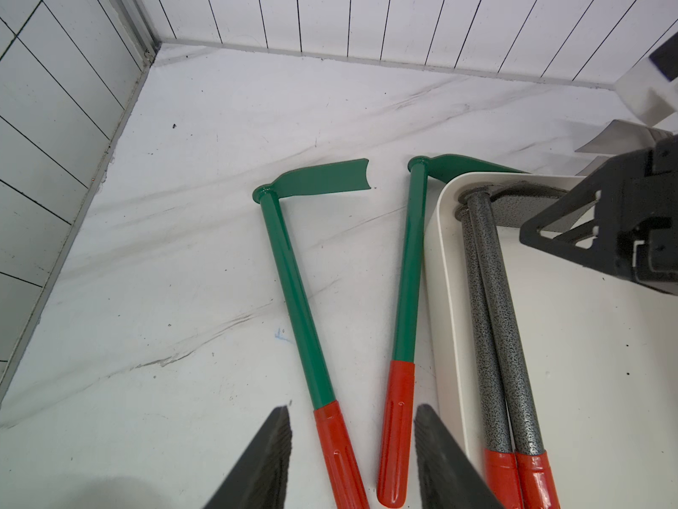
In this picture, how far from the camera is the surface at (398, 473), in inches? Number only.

9.5

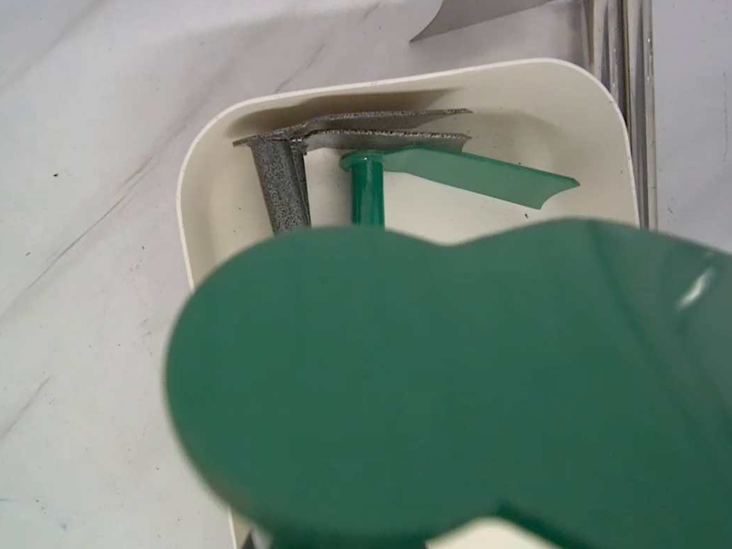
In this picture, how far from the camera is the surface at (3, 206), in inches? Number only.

11.1

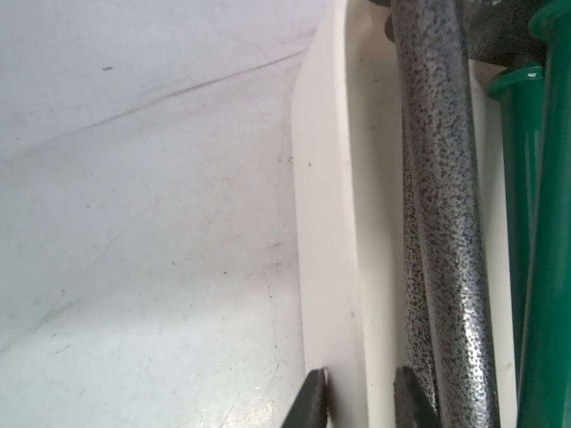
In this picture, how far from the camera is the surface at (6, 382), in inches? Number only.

5.0

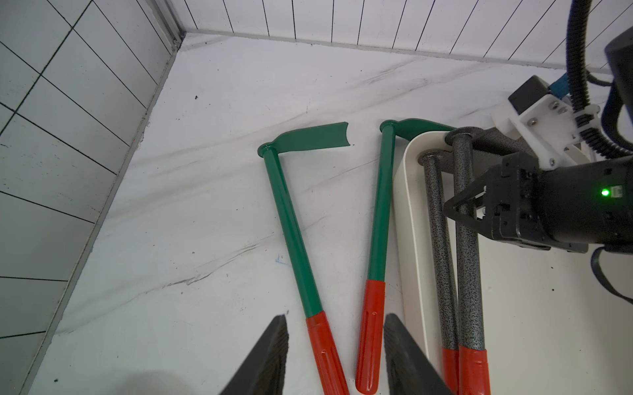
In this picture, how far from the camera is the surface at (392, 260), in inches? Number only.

11.5

